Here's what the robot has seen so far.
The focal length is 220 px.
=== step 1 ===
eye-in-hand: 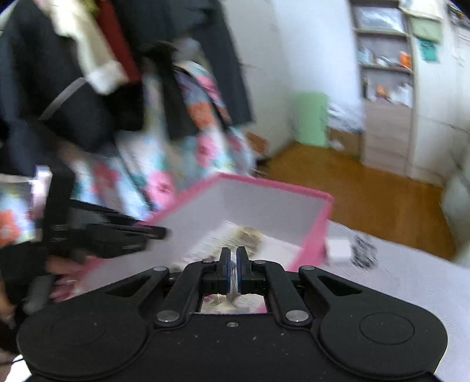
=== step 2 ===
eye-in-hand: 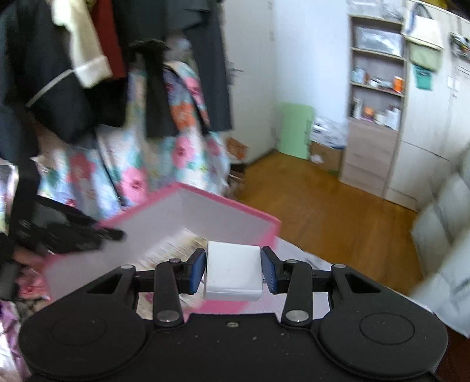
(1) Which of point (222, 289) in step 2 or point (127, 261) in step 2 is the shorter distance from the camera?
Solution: Point (222, 289) in step 2
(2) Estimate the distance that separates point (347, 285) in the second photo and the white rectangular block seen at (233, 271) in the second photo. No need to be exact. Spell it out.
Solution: Sixty-eight millimetres
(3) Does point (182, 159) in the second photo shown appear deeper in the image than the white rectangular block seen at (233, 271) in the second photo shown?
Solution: Yep
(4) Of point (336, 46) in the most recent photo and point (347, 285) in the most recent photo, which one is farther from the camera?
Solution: Point (336, 46) in the most recent photo
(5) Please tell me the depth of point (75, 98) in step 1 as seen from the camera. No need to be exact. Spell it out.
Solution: Four hundred forty-one millimetres
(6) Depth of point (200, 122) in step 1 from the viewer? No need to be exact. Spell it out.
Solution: One thousand sixty-one millimetres
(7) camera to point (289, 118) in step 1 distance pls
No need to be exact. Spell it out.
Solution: Two thousand two hundred fifty-eight millimetres
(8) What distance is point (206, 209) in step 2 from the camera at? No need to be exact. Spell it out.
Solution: Three hundred seventy-six millimetres
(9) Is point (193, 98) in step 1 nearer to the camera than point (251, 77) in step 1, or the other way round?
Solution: Point (193, 98) in step 1
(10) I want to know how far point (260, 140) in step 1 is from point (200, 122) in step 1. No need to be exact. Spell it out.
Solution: Seven hundred forty-nine millimetres
